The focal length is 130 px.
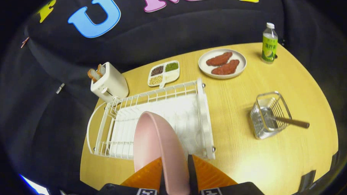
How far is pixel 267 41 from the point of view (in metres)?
0.336

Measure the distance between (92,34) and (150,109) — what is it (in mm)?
624

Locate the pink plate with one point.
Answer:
(157, 147)

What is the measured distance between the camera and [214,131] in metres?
0.340

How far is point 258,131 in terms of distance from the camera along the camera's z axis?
263mm

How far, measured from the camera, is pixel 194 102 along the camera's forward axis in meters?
0.414

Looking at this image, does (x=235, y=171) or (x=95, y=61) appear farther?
(x=95, y=61)

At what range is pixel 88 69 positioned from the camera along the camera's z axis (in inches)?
29.30

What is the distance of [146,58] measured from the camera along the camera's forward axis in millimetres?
733

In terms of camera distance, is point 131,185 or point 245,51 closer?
point 131,185

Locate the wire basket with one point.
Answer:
(269, 115)

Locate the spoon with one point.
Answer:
(291,121)

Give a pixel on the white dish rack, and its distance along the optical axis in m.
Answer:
(177,113), 0.412 m

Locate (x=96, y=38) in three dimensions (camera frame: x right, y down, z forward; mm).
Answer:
(-462, -409, 563)

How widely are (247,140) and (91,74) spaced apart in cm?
65.6

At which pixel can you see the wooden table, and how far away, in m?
(239, 109), 0.355 m

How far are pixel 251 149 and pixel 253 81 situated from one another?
0.924ft

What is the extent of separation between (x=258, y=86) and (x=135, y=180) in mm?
464

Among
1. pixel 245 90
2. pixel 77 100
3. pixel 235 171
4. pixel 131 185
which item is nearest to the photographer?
pixel 131 185

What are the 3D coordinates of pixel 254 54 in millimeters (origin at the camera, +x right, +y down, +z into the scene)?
(380, -244, 478)

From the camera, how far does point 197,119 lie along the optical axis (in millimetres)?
374

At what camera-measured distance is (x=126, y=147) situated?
398 millimetres
